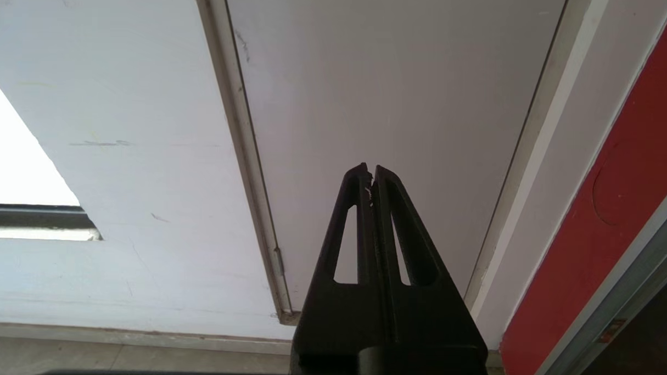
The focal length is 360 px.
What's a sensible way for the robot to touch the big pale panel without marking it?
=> Push gently, avoiding scraping with the fingertips
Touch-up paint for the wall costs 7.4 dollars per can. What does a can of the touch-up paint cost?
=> A can of the touch-up paint costs 7.4 dollars.
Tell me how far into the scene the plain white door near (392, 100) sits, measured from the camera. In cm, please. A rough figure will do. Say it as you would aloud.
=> Sixty-three centimetres.
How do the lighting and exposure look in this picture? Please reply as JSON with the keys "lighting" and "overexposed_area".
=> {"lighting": "dim indoor light with daylight from the left", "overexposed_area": "the opening at the left edge"}
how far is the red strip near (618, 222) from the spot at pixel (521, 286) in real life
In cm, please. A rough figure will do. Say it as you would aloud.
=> Thirty-six centimetres.
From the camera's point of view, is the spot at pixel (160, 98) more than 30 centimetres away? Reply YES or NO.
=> YES.
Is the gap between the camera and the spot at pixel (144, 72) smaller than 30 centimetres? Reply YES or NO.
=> NO.
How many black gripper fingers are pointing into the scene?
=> Two fingers
